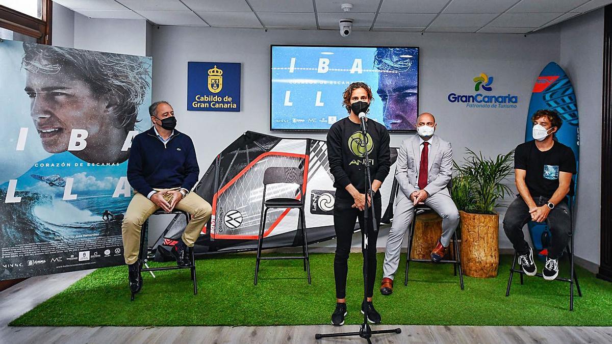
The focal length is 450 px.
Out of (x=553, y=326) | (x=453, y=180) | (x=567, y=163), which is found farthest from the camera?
(x=453, y=180)

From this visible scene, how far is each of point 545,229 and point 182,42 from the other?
4.39 meters

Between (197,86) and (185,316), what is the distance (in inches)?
109

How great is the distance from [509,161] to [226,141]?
10.5 ft

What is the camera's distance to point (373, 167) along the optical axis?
9.53ft

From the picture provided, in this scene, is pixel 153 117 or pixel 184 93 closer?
pixel 153 117

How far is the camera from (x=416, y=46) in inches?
198

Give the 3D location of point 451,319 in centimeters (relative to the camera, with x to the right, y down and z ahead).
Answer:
(99, 100, 302)

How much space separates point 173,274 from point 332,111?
93.6 inches

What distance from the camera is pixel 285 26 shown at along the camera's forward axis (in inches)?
191

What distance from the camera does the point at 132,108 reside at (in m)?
3.81

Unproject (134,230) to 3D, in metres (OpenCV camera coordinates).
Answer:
(-1.31, 0.45, 3.40)

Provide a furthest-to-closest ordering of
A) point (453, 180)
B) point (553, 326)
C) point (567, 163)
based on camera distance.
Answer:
point (453, 180), point (567, 163), point (553, 326)

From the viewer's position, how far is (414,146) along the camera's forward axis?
3982 mm

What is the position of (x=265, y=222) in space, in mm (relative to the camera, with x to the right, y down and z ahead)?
(-433, 547, 4824)

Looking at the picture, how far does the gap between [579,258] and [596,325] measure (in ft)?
6.20

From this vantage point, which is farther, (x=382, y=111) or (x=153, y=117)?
(x=382, y=111)

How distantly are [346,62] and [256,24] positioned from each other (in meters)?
1.07

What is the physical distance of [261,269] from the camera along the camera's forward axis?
4.23m

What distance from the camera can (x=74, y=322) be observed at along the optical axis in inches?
116

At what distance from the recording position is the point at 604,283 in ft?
12.9

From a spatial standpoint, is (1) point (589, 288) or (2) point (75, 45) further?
(2) point (75, 45)

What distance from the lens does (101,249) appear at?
3713 millimetres
